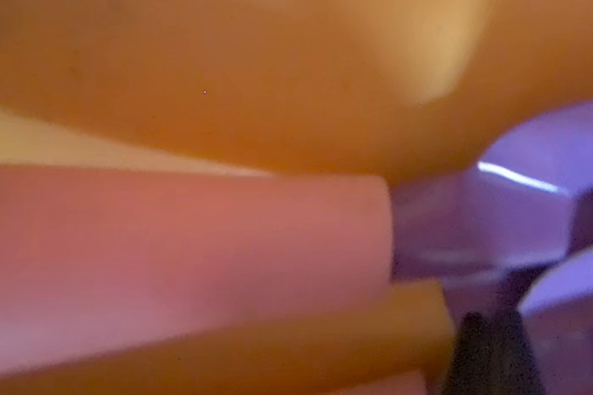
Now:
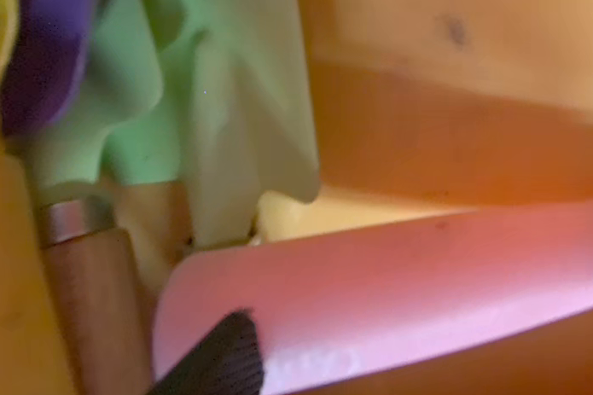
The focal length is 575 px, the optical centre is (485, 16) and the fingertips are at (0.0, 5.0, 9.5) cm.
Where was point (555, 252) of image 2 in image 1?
[161, 253]
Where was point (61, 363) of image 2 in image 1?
out of view
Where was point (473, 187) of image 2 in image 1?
[96, 116]
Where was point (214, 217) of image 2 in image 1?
out of view
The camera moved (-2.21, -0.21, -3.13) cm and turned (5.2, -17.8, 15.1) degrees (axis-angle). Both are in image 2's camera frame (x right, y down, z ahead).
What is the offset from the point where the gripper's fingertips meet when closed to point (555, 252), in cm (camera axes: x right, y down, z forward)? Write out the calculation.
Match in image 1: (161, 253)
Lens distortion: small
Corrected for the turn = (161, 253) rotated by (-5.2, 17.8, -15.1) degrees = (428, 340)
Disparity in x = 428 − 555 = -127 px
Pixels from centre = 428 − 485 = -57 px
Depth = (focal length × move right − pixels from centre × move ahead) / disparity = (575 × (-2.21) − (-57) × (-3.13)) / (-127) = (-1270.75 − 178.41) / (-127) = -1449.16 / (-127) = 11.4 cm
Right of the camera ≈ 1.4 cm
Down from the camera ≈ 4.4 cm
From the fingertips = (right, down, depth) − fingertips = (1.4, 4.4, 11.4) − (0.0, 5.0, 9.5) = (1.4, -0.6, 1.9) cm
If I closed now, would that point be between the fingertips? no
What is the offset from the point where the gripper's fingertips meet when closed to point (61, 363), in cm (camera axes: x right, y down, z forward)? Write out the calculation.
Match in image 1: out of view, so can't triangulate
Estimated depth ≈ 10.4 cm
Right of the camera ≈ -7.7 cm
Down from the camera ≈ 5.9 cm
From the fingertips = (right, down, depth) − fingertips = (-7.7, 5.9, 10.4) − (0.0, 5.0, 9.5) = (-7.7, 0.9, 0.9) cm
If I closed now, would that point be between the fingertips? no
